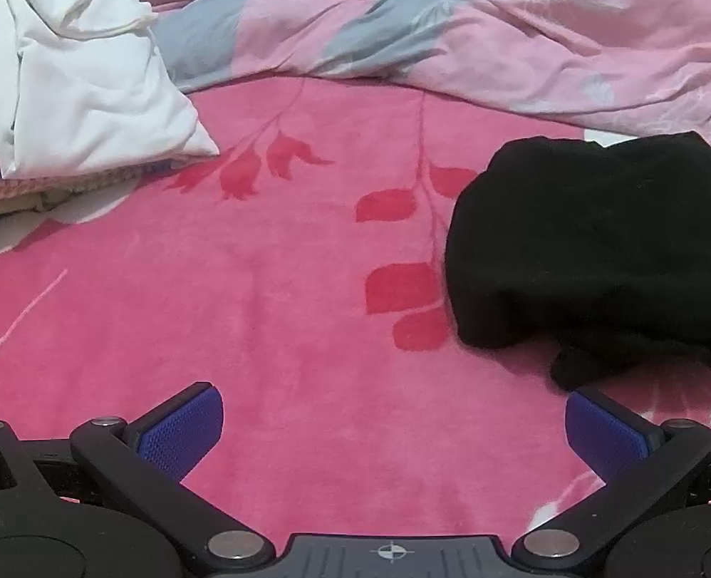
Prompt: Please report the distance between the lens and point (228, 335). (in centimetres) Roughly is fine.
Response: Close to 29 centimetres.

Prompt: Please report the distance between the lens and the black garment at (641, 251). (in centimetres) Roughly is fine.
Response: Close to 25 centimetres.

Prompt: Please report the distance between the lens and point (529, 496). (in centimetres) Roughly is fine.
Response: Close to 21 centimetres.

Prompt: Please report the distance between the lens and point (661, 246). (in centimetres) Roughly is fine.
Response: Close to 25 centimetres.

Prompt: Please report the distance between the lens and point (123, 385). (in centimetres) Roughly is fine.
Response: Close to 26 centimetres.

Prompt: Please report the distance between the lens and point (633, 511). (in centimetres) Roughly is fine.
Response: Close to 7 centimetres.

